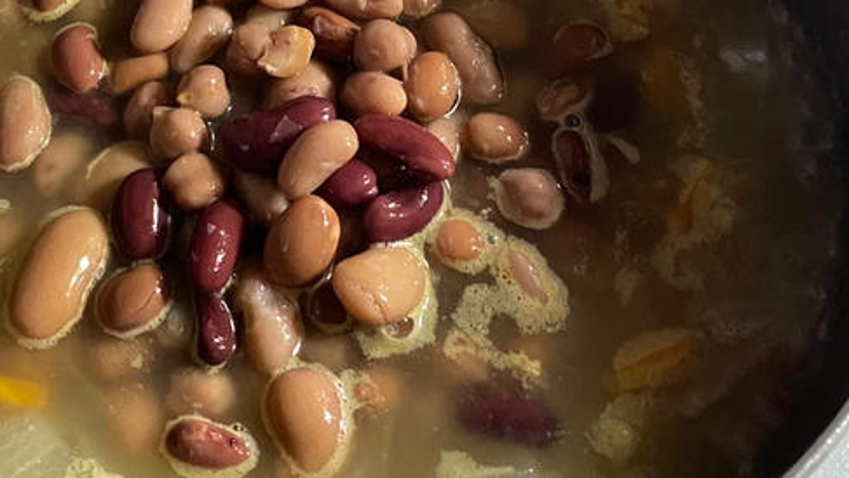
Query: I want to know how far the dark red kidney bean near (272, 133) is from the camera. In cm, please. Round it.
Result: approximately 37 cm
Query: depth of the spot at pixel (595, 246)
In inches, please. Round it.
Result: approximately 15 in
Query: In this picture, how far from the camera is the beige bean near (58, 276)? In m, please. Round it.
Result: approximately 0.36 m
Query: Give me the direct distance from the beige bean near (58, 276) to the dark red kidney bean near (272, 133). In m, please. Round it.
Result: approximately 0.04 m
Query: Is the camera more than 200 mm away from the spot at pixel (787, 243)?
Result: yes
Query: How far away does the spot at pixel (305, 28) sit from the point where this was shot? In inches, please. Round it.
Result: approximately 15 in
